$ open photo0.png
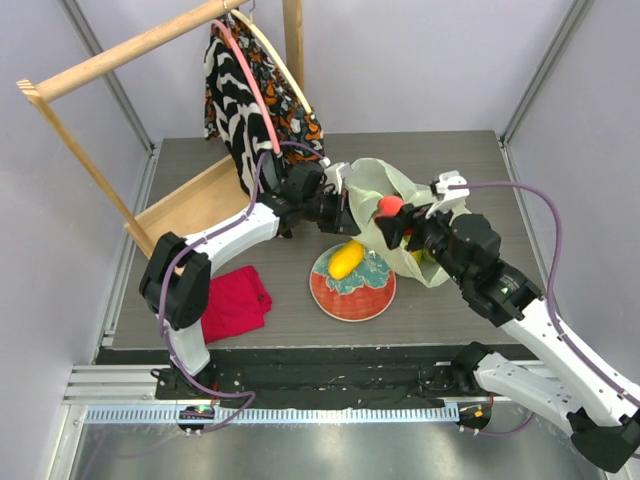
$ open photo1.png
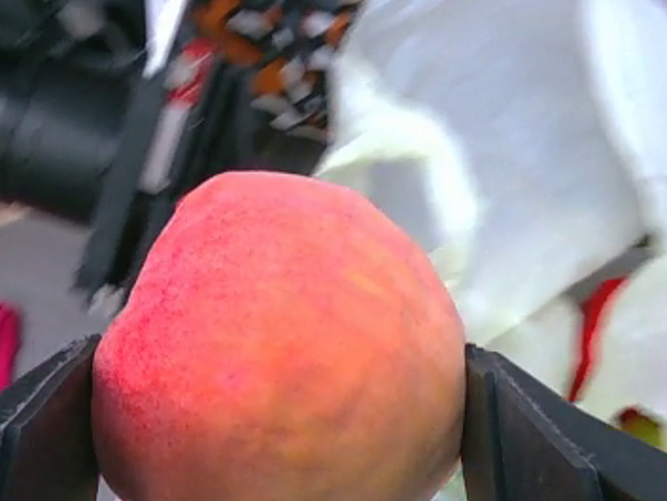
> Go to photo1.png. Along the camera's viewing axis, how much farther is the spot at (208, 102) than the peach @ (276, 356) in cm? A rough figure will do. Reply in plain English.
Just about 12 centimetres.
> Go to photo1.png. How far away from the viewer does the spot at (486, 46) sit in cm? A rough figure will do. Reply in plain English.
About 34 centimetres from the camera.
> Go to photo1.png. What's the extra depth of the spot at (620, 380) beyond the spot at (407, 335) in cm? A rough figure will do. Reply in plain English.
Roughly 10 centimetres farther from the camera.
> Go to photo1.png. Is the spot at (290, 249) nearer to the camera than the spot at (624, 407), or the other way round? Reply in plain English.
The spot at (290, 249) is closer.
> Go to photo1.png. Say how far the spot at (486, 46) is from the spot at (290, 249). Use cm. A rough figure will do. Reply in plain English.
Estimated: 24 centimetres.
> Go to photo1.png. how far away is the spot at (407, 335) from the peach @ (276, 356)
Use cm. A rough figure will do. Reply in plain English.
Somewhere around 2 centimetres.
